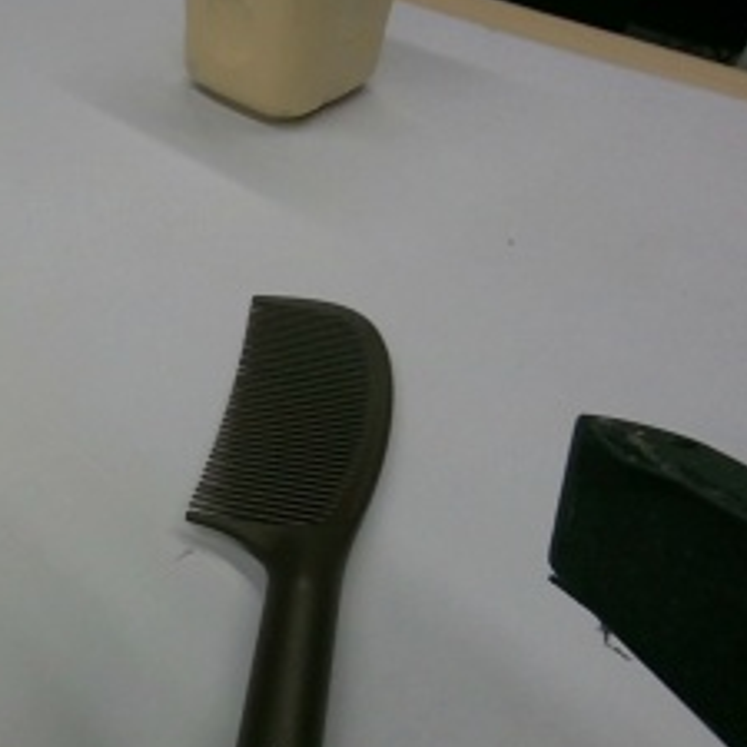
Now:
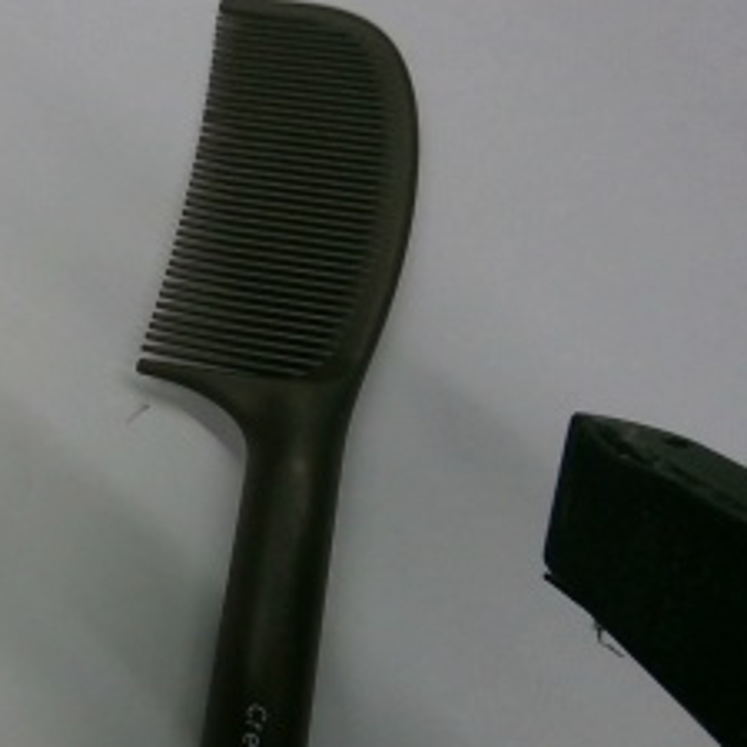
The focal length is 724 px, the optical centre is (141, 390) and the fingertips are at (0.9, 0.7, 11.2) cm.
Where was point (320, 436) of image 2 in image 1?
[321, 562]
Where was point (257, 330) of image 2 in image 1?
[274, 495]
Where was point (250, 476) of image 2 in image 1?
[269, 596]
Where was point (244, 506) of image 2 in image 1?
[262, 615]
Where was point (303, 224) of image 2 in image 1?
[309, 428]
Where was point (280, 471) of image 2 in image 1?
[291, 587]
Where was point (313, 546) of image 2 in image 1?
[320, 637]
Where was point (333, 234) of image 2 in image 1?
[329, 435]
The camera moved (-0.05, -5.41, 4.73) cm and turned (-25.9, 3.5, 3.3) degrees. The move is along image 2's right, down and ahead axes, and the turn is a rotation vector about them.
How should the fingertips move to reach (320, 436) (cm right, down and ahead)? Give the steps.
Same point in image 1: (321, 562)
Lens distortion: small
Corrected for the turn = (321, 562) rotated by (25.9, -3.5, -3.3) degrees = (274, 220)
Disparity in y = 220 - 436 = -216 px
Pixels from centre = 220 - 390 = -170 px
Depth = (focal length * move down - pixels from centre * move ahead) / disparity = (724 * (-5.41) - (-170) * 4.73) / (-216) = (-3916.84 - (-804.1)) / (-216) = -3112.74 / (-216) = 14.4 cm
Right of the camera = (x - centre x) * depth / focal length = (320 - 141) * 14.4 / 724 = 3.6 cm
Down from the camera = (y - centre y) * depth / focal length = (436 - 390) * 14.4 / 724 = 0.9 cm
Offset = (right, down, depth) - fingertips = (3.6, 0.9, 14.4) - (0.9, 0.7, 11.2) = (2.7, 0.2, 3.2) cm
Between the fingers? no
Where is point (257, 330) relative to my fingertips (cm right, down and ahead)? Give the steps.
Same point in image 1: (274, 495)
Lens distortion: small
Corrected for the turn = (274, 495) rotated by (25.9, -3.5, -3.3) degrees = (229, 153)
Disparity in y = 153 - 330 = -177 px
Pixels from centre = 153 - 390 = -237 px
Depth = (focal length * move down - pixels from centre * move ahead) / disparity = (724 * (-5.41) - (-237) * 4.73) / (-177) = (-3916.84 - (-1121.01)) / (-177) = -2795.83 / (-177) = 15.8 cm
Right of the camera = (x - centre x) * depth / focal length = (257 - 141) * 15.8 / 724 = 2.5 cm
Down from the camera = (y - centre y) * depth / focal length = (330 - 390) * 15.8 / 724 = -1.3 cm
Offset = (right, down, depth) - fingertips = (2.5, -1.3, 15.8) - (0.9, 0.7, 11.2) = (1.6, -2.0, 4.6) cm
Between the fingers? no
